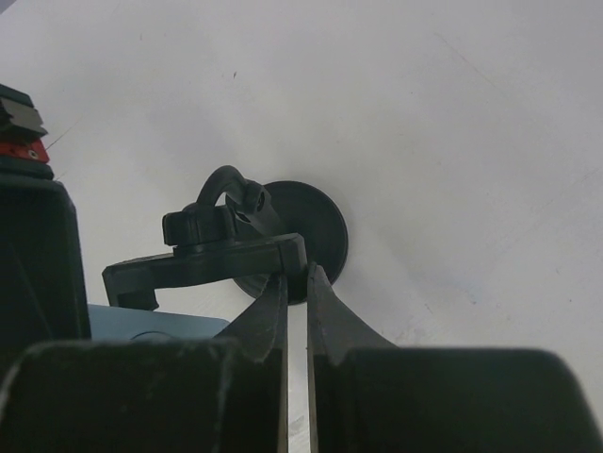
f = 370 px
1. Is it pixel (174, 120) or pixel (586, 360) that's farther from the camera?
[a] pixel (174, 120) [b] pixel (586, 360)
a
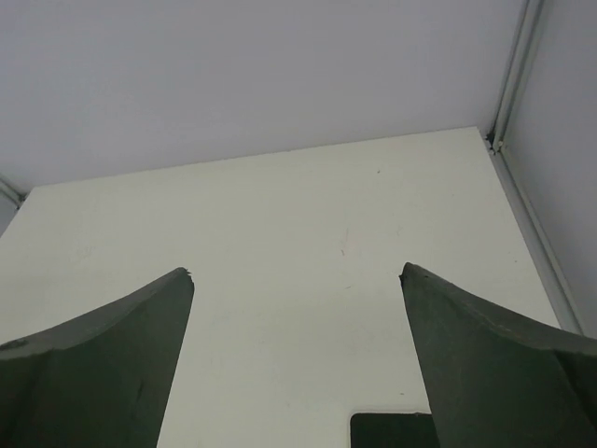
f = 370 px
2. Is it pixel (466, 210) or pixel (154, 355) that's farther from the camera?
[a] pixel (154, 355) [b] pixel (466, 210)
b
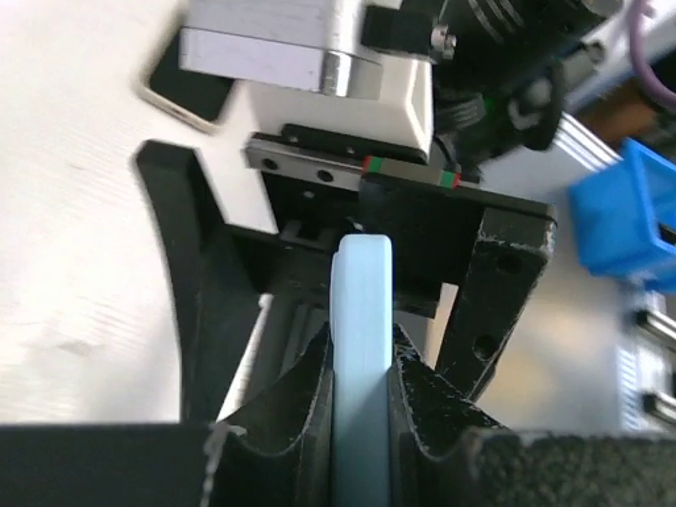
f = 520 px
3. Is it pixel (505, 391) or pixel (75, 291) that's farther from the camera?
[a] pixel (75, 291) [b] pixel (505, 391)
b
